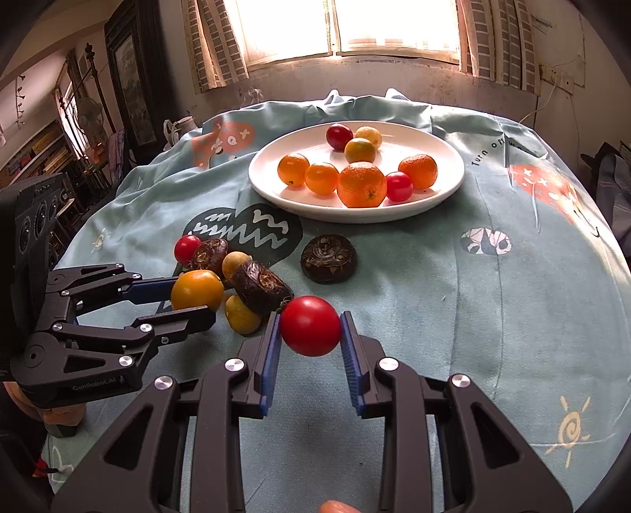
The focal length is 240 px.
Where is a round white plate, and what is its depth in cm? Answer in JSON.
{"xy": [402, 141], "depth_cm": 31.0}
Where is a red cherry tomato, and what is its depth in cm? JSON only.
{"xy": [310, 323], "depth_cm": 10.7}
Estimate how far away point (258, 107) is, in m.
0.41
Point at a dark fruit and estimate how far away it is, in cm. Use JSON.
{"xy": [329, 257], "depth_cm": 17.6}
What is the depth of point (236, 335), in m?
0.16
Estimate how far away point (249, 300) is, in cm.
14.9
